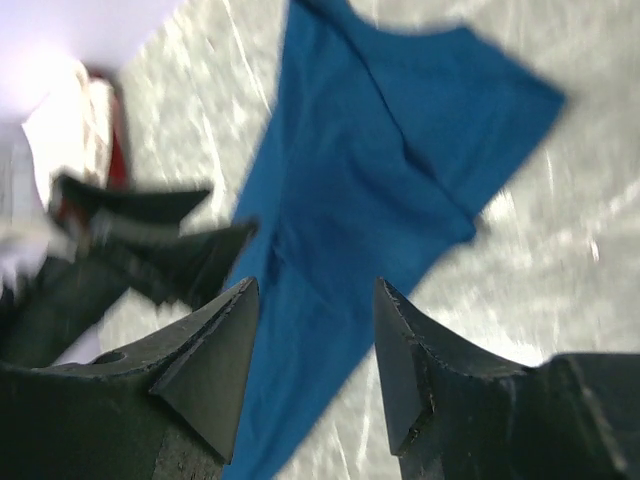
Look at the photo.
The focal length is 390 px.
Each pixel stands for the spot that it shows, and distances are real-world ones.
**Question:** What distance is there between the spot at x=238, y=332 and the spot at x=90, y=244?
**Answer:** Roughly 17.7 centimetres

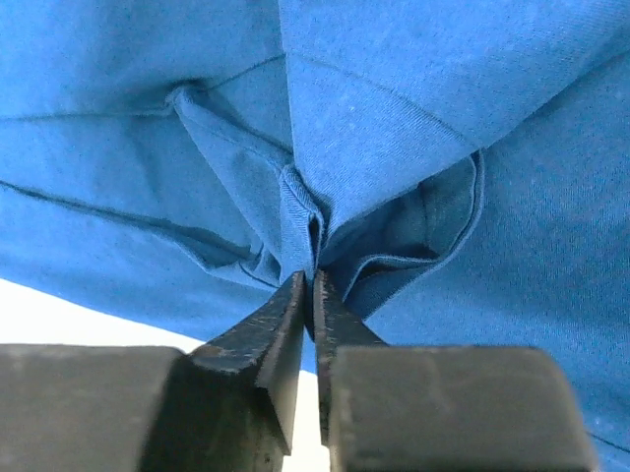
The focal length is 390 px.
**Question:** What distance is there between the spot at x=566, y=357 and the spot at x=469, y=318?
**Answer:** Roughly 4.1 centimetres

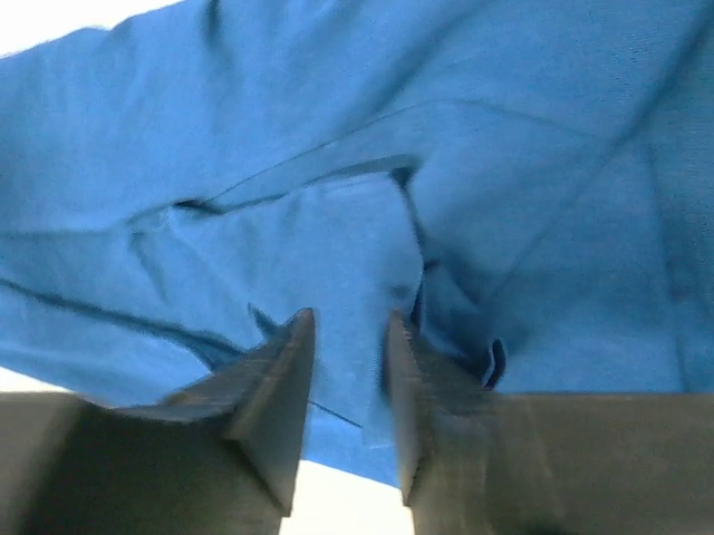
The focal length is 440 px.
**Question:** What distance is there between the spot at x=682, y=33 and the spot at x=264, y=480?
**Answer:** Roughly 15.0 centimetres

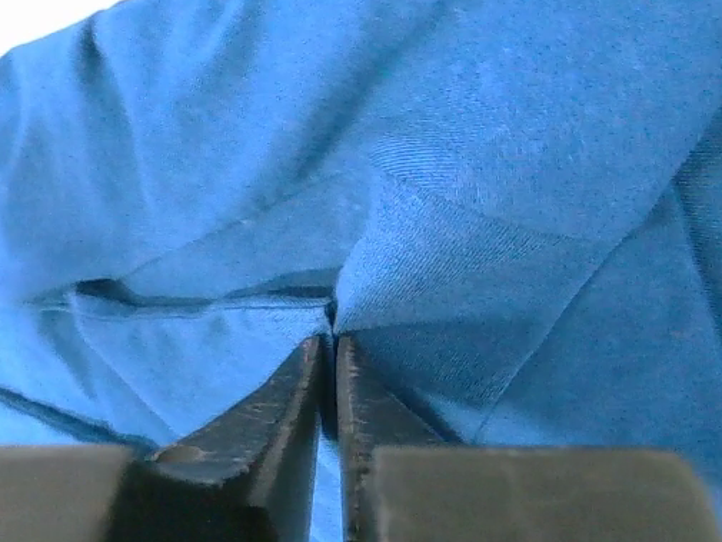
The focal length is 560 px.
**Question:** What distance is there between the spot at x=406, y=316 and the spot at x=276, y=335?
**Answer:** Roughly 4.2 centimetres

